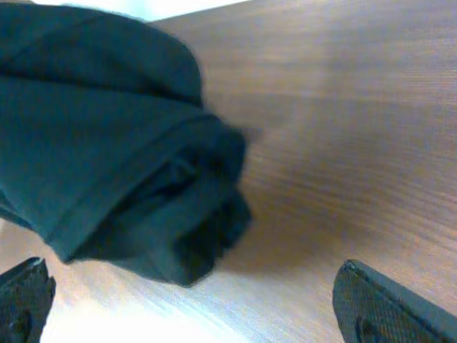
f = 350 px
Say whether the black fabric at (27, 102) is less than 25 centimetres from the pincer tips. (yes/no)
Yes.
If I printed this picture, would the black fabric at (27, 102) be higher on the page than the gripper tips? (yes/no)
Yes.
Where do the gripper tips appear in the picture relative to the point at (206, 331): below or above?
Above.
